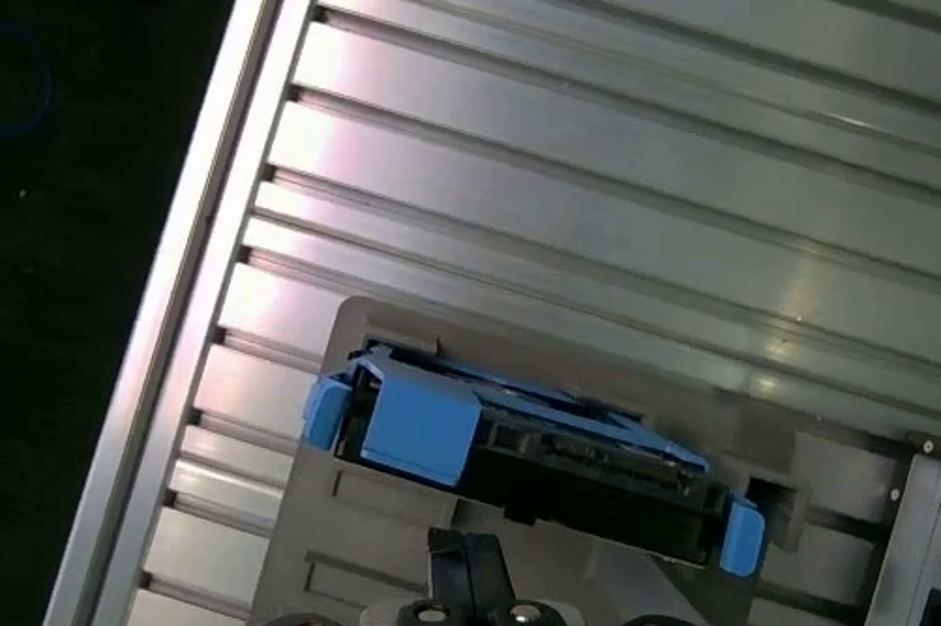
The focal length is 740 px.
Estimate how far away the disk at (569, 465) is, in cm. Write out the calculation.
Actual size ≈ 11.5 cm
Opposite edges: (315, 384), (764, 527)
Size in the image = √((764 − 315)² + (527 − 384)²) = 471 px
Depth = focal length × actual size / size in the image = 740 × 11.5 / 471 = 18.1 cm
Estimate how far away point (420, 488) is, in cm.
32.5
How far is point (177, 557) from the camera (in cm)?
34.2
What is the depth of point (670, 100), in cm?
34.7
